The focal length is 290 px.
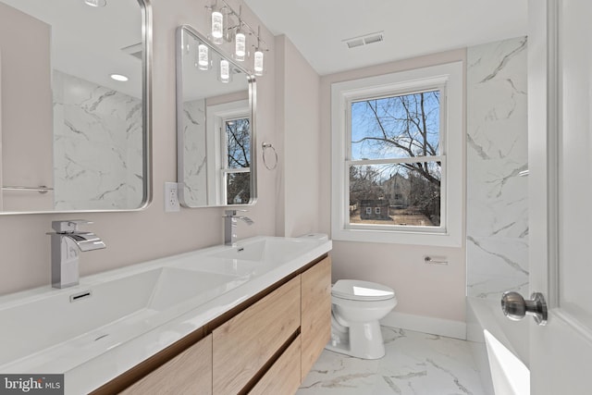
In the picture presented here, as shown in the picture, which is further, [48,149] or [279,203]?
[279,203]

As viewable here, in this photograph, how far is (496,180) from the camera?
225 cm

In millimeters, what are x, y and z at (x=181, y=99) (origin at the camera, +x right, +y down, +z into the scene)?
(-521, -448, 1318)

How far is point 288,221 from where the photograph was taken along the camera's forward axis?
2.16 m

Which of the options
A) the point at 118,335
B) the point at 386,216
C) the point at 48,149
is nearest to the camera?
the point at 118,335

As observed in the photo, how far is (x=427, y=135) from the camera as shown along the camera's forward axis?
257 centimetres

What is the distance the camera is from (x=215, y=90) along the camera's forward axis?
1564 millimetres

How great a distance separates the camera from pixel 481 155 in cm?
229

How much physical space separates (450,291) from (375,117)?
1675 mm

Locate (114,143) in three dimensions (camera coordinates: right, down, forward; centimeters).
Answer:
(-66, -20, 105)

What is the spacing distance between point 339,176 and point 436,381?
174cm

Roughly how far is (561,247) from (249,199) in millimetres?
1528

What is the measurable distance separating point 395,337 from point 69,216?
7.78ft

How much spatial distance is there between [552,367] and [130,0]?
63.4 inches

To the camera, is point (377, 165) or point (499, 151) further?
point (377, 165)

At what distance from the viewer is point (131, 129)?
112 cm

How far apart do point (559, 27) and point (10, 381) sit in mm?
1044

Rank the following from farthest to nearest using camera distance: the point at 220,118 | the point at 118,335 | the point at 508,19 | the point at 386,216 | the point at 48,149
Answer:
the point at 386,216 > the point at 508,19 > the point at 220,118 > the point at 48,149 > the point at 118,335

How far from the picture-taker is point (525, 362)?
1.56m

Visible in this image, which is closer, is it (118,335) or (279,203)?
(118,335)

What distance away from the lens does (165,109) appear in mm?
1252

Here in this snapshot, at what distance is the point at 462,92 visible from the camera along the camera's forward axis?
2340 millimetres

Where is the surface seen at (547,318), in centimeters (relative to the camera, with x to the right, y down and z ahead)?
(45, 22, 52)
